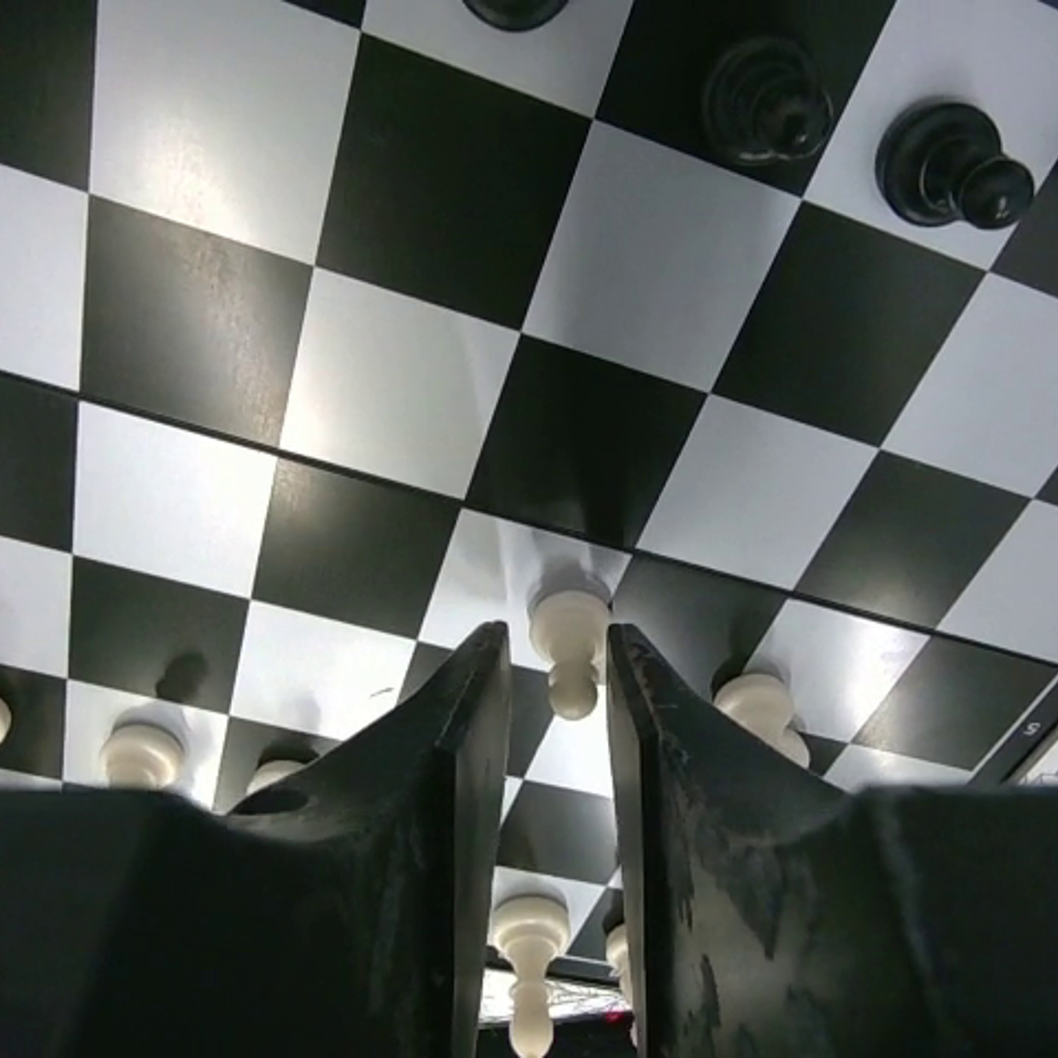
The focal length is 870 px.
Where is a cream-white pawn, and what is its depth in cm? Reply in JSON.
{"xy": [569, 622], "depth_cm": 15.3}
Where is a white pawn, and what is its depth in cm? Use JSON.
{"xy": [532, 931], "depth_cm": 20.9}
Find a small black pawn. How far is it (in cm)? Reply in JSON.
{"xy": [942, 166], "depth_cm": 10.9}
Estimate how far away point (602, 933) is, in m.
0.22
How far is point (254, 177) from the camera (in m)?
0.12
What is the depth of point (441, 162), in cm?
11.8
